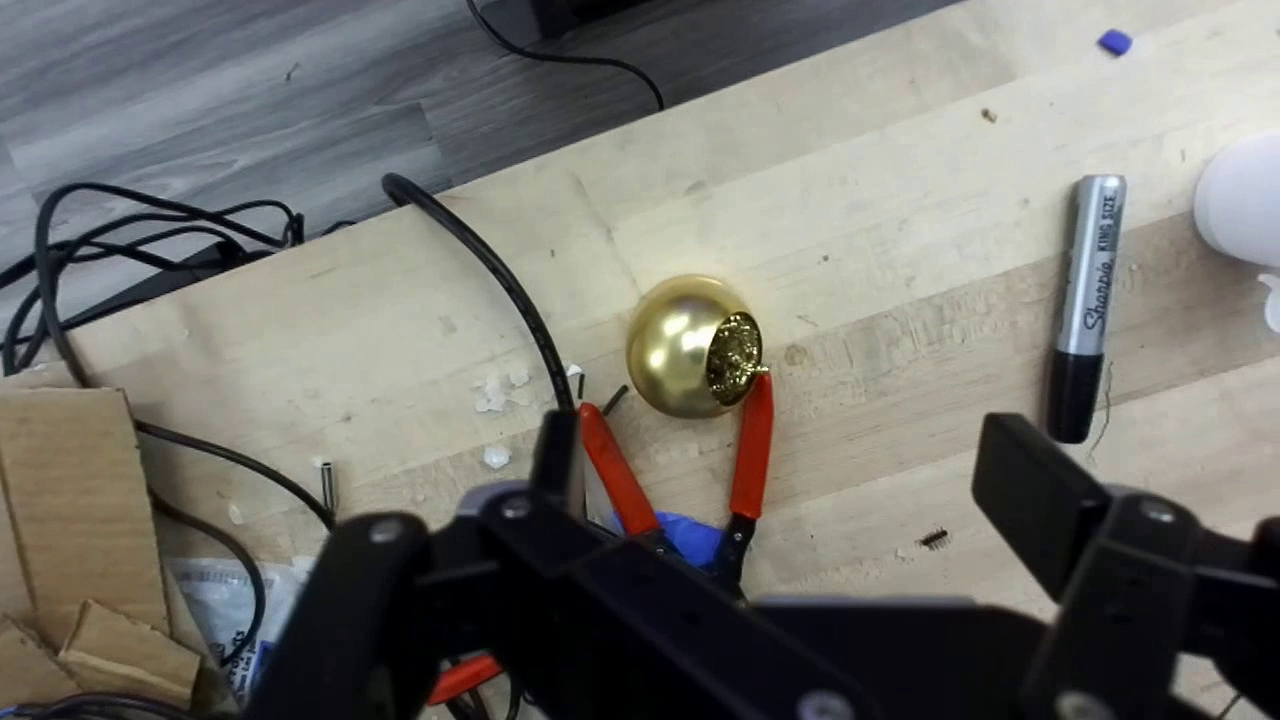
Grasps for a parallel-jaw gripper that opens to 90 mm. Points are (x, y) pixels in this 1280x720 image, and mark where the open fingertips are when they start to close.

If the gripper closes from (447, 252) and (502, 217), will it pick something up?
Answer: Yes

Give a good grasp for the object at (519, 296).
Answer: [[492, 293], [536, 260]]

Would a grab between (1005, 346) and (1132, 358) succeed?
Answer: Yes

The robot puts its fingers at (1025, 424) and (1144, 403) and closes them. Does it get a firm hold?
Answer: No

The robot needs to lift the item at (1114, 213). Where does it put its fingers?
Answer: [[1036, 309], [1112, 310]]

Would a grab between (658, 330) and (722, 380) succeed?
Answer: No

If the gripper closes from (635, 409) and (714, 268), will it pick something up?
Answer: Yes

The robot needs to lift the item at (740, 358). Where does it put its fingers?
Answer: [[672, 431], [714, 266]]

